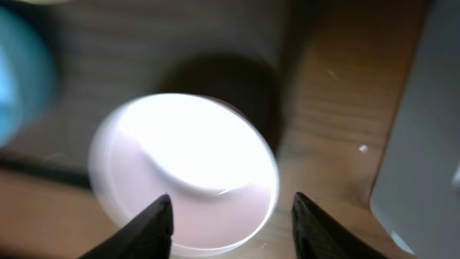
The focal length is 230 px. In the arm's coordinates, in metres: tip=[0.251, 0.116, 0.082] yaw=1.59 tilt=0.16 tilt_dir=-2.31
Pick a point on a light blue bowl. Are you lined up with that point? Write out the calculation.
Light blue bowl: at (27, 75)
Spot straight below the gripper: (241, 141)
Gap right in the image ~ -0.161 m
Gap up in the image ~ 0.047 m
Image right, in the arm's axes = (cos(yaw), sin(yaw)) = (cos(1.59), sin(1.59)) = (-0.019, 1.000)
Image up, in the arm's axes = (-sin(yaw), cos(yaw)) = (-1.000, -0.019)
Move = gap right * image right + gap up * image up = -0.161 * (-0.019, 1.000) + 0.047 * (-1.000, -0.019) = (-0.044, -0.162) m
Target = tip + move = (0.251, 0.116) + (-0.044, -0.162) = (0.207, -0.046) m
Distance to move = sqrt((-0.044)**2 + (-0.162)**2) = 0.168 m
Lined up (within 0.02 m)? 0.168 >= 0.02, so no
